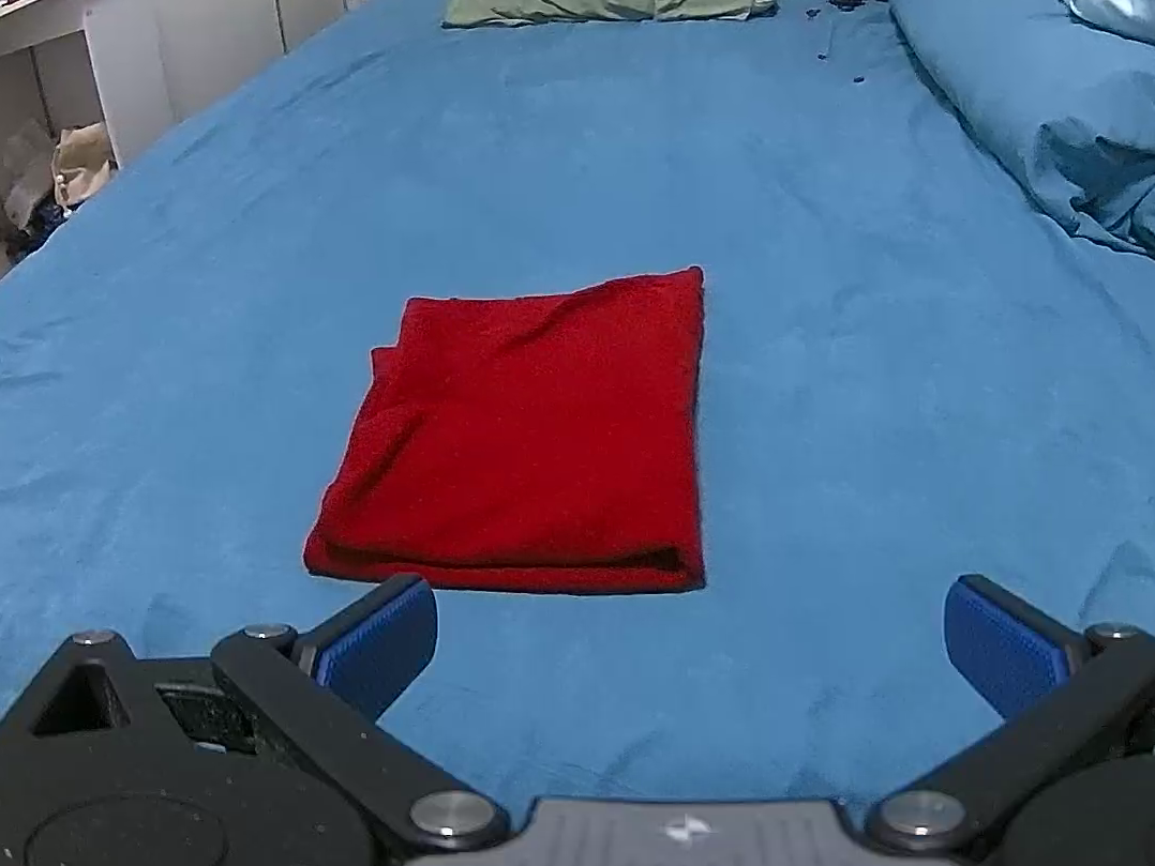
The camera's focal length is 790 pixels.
From the blue duvet at pixel (933, 384) to the red cloth at pixel (523, 437) it is 29.9 centimeters.
The red cloth at pixel (523, 437) measures 23.0 centimeters across.
The red cloth at pixel (523, 437) sits 51.4 centimeters from the camera.
